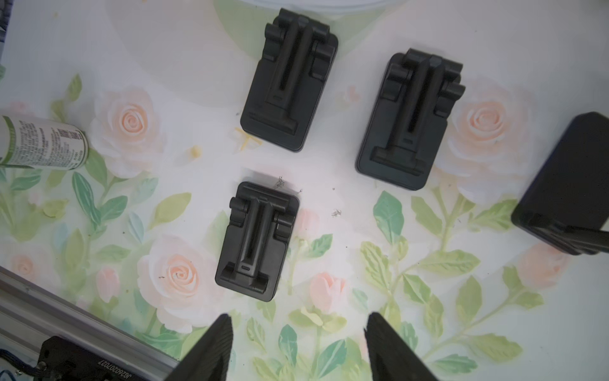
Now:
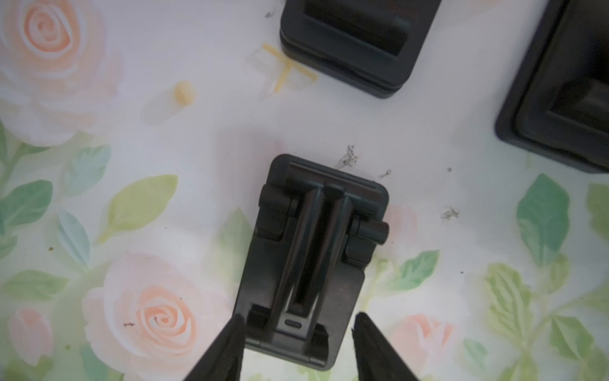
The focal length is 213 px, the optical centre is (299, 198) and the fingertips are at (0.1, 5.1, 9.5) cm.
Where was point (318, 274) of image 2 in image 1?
[257, 242]
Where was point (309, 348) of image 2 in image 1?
[254, 282]
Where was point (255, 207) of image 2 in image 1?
[229, 209]
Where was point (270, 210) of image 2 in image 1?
[236, 210]
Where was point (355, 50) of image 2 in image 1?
[273, 134]
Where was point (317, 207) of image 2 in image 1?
[255, 207]
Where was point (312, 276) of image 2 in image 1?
[254, 244]
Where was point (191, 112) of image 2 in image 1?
[199, 161]
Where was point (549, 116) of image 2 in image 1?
[370, 162]
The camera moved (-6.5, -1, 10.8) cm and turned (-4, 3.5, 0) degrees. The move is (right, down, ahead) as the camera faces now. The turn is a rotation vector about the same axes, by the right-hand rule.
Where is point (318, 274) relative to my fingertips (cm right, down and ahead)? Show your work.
Same point in image 1: (257, 242)
Lens distortion: small
With the camera's turn undone = (257, 242) rotated by (4, -3.5, 0) degrees = (244, 227)
Disparity in x = 244 - 318 = -74 px
Pixels from centre = 244 - 299 = -55 px
Depth = (focal length * move right - pixels from centre * move ahead) / disparity = (213 * (-6.5) - (-55) * 10.8) / (-74) = (-1384.5 - (-594)) / (-74) = -790.5 / (-74) = 10.7 cm
Right of the camera ~ 1.0 cm
Down from the camera ~ 3.5 cm
From the fingertips = (right, down, depth) - fingertips = (1.0, 3.5, 10.7) - (0.1, 5.1, 9.5) = (0.9, -1.6, 1.2) cm
Would the fingertips close on that exact spot? no
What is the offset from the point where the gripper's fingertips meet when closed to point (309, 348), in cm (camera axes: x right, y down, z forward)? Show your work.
Same point in image 1: (254, 282)
Lens distortion: small
With the camera's turn undone = (254, 282) rotated by (4, -3.5, 0) degrees = (242, 266)
Disparity in y = 266 - 348 = -82 px
Pixels from centre = 266 - 198 = 68 px
Depth = (focal length * move down - pixels from centre * move ahead) / disparity = (213 * (-1) - 68 * 10.8) / (-82) = (-213 - 734.4) / (-82) = -947.4 / (-82) = 11.6 cm
Right of the camera ~ 0.6 cm
Down from the camera ~ 7.6 cm
From the fingertips = (right, down, depth) - fingertips = (0.6, 7.6, 11.6) - (0.1, 5.1, 9.5) = (0.5, 2.5, 2.1) cm
Would the fingertips close on that exact spot? no
